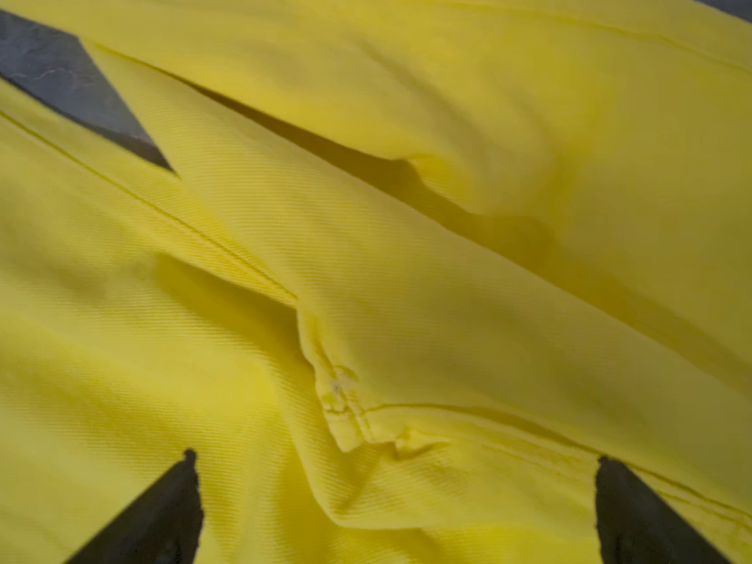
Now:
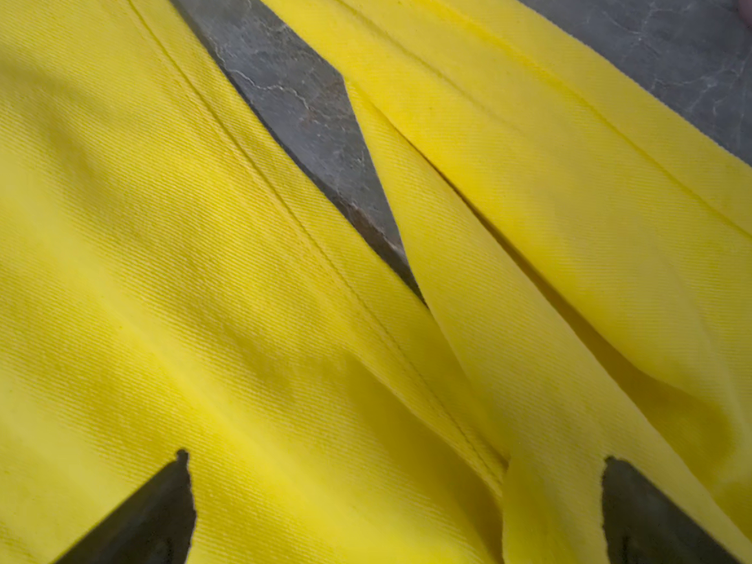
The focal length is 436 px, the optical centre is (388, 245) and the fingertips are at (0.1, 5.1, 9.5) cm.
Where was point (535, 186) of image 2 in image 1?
[242, 47]
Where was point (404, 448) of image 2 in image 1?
[220, 307]
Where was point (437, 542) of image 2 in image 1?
[260, 373]
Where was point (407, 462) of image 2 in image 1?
[224, 317]
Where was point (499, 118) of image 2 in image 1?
[201, 6]
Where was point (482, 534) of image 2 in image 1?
[289, 348]
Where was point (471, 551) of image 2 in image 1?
[277, 367]
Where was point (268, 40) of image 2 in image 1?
[31, 38]
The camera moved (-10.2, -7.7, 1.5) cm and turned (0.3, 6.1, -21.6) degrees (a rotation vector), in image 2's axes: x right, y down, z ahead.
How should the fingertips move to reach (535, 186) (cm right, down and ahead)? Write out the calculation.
In image 1: (242, 47)
Lens distortion: small
With the camera's turn undone = (242, 47) rotated by (-0.3, -6.1, 21.6) degrees = (277, -6)
Shift in x = 277 - 535 = -258 px
Pixels from centre = 277 - 388 = -111 px
Depth = (focal length · move right - pixels from centre · move ahead) / shift = (436 · (-10.2) - (-111) · 1.5) / (-258) = (-4447.2 - (-166.5)) / (-258) = -4280.7 / (-258) = 16.6 cm
Right of the camera = (x - centre x) · depth / focal length = (535 - 388) · 16.6 / 436 = 5.6 cm
Down from the camera = (y - centre y) · depth / focal length = (186 - 245) · 16.6 / 436 = -2.2 cm
From the fingertips = (right, down, depth) - fingertips = (5.6, -2.2, 16.6) - (0.1, 5.1, 9.5) = (5.5, -7.3, 7.1) cm
Between the fingers? no
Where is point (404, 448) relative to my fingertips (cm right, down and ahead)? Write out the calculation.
In image 1: (220, 307)
Lens distortion: small
With the camera's turn undone = (220, 307) rotated by (-0.3, -6.1, 21.6) degrees = (153, 234)
Shift in x = 153 - 404 = -251 px
Pixels from centre = 153 - 388 = -235 px
Depth = (focal length · move right - pixels from centre · move ahead) / shift = (436 · (-10.2) - (-235) · 1.5) / (-251) = (-4447.2 - (-352.5)) / (-251) = -4094.7 / (-251) = 16.3 cm
Right of the camera ≈ 0.6 cm
Down from the camera ≈ 7.1 cm
From the fingertips = (right, down, depth) - fingertips = (0.6, 7.1, 16.3) - (0.1, 5.1, 9.5) = (0.5, 2.0, 6.8) cm
Between the fingers? no
